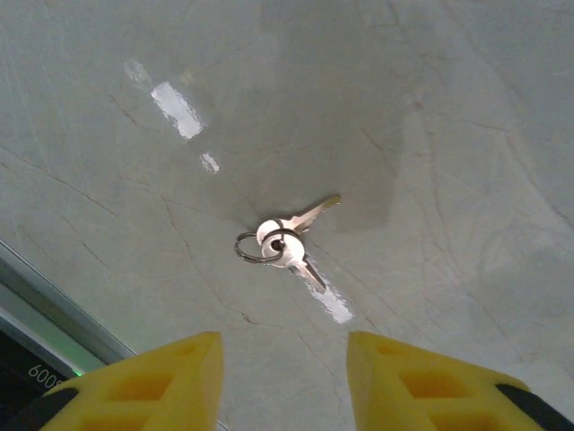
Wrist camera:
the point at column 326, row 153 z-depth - 0.10 m
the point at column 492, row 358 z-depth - 0.13 m
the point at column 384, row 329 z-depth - 0.13 m
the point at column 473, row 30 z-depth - 0.08 m
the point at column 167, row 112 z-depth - 0.10 m
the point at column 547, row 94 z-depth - 0.09 m
